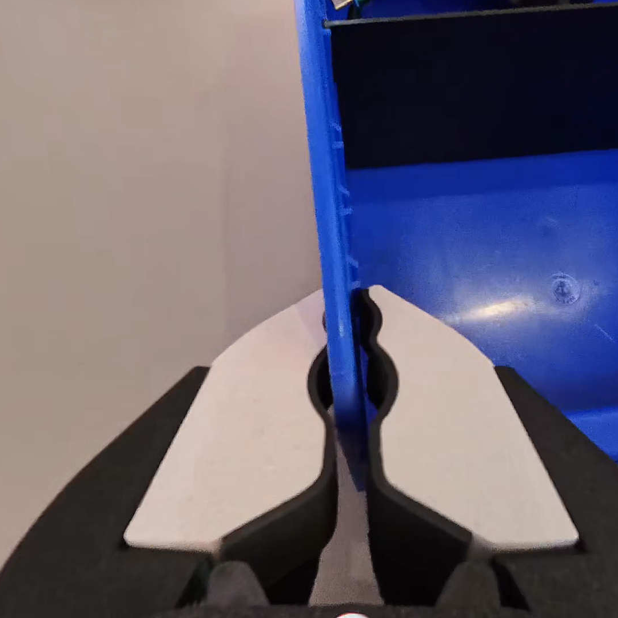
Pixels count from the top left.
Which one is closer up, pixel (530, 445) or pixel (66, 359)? pixel (530, 445)
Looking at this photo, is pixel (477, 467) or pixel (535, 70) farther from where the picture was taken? pixel (535, 70)
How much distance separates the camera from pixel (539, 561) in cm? 5.6 cm
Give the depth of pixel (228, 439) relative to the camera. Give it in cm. 7.9 cm
